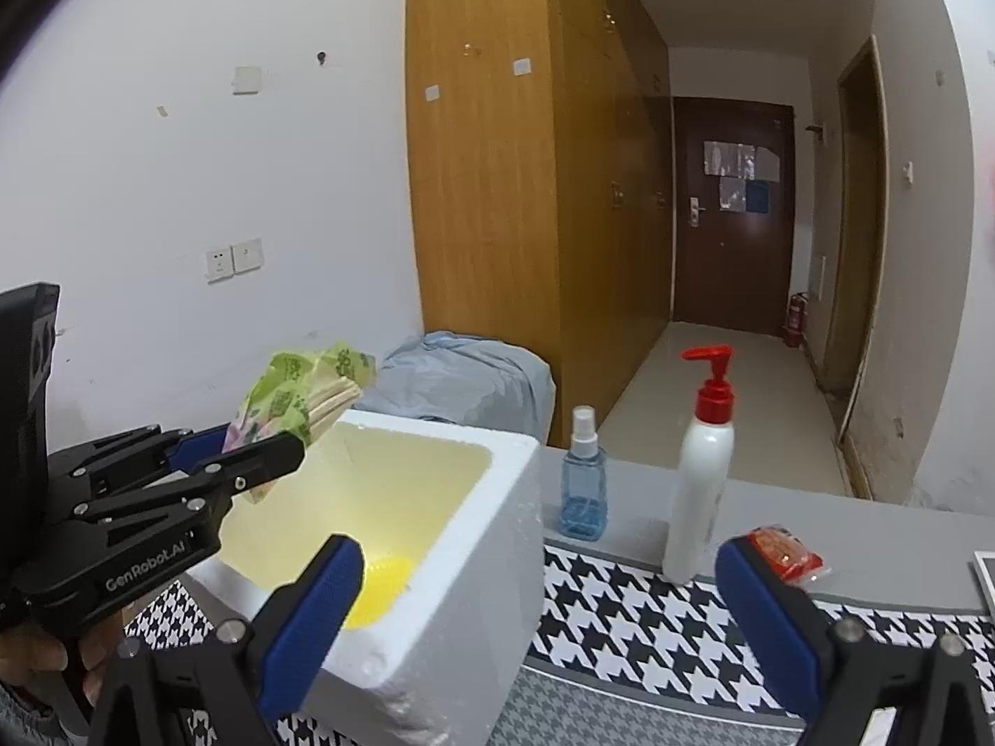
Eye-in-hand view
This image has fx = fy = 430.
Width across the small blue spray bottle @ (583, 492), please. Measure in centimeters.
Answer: ~3.8 centimeters.
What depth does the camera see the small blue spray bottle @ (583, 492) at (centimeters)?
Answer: ~37.8 centimeters.
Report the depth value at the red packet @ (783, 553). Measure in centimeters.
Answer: ~32.0 centimeters.
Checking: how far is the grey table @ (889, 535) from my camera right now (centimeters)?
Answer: ~33.9 centimeters.
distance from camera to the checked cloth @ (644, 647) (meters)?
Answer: ~0.284 meters.
